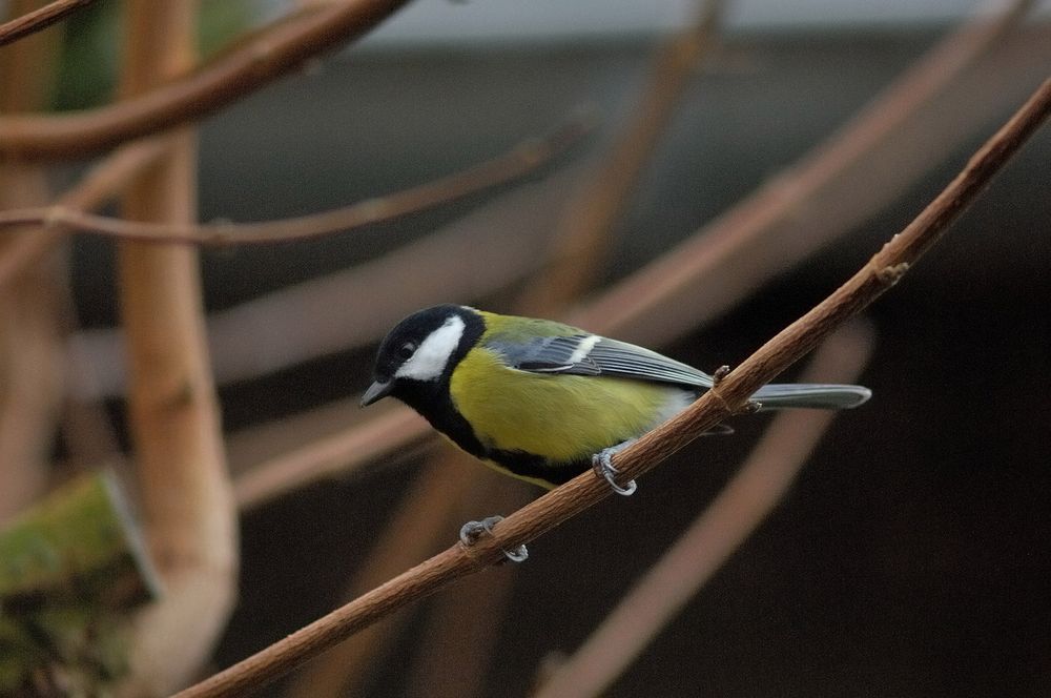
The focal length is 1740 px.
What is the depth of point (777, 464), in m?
0.55
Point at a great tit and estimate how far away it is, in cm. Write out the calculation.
Position in the image: (547, 388)
Opposite edges: (374, 375), (858, 405)
Size in pixels = sqrt((858 - 374)^2 + (405 - 375)^2) = 485 px
Physical size: about 12.8 cm
Depth = focal length * physical size / size in pixels = 1740 * 12.8 / 485 = 45.9 cm
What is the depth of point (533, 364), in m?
0.47
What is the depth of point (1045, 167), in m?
0.68
